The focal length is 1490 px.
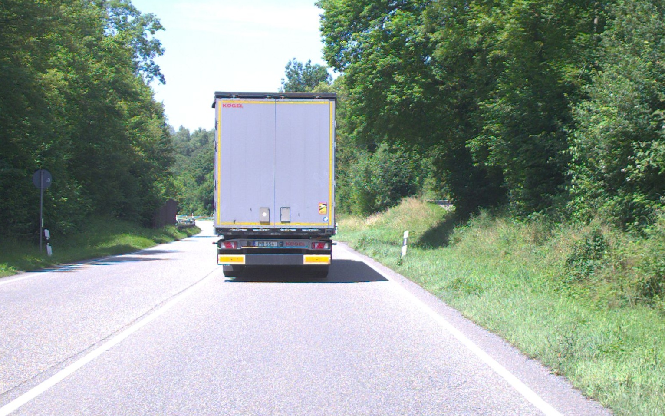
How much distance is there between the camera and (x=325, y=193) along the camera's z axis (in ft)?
99.9

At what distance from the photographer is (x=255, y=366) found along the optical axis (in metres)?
14.8

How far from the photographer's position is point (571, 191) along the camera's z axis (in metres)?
42.3

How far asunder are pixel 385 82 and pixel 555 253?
2292 cm

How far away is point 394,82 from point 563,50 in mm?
17507

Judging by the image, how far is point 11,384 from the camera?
1292 centimetres

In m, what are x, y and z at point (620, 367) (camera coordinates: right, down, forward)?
(2.65, 1.45, 13.64)

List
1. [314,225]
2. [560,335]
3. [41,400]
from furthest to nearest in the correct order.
[314,225], [560,335], [41,400]

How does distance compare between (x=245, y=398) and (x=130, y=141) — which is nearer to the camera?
(x=245, y=398)

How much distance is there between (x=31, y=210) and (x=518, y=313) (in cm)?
3795

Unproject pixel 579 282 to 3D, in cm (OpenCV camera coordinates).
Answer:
(492, 147, 2961)

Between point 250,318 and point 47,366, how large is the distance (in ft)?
21.9

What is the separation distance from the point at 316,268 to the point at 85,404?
65.5 feet

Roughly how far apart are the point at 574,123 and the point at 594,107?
203 inches

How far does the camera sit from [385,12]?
189ft

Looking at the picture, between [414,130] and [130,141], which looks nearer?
[414,130]

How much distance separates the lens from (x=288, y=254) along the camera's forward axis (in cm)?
3349

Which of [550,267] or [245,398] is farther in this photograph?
[550,267]

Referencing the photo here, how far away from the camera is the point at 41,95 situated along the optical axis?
5304 cm

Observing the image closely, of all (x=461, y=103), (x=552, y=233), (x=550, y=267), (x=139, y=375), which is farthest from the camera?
(x=461, y=103)

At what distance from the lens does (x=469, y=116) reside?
192ft

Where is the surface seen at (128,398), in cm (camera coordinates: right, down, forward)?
(-166, 155, 1213)

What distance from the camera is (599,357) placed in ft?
46.9
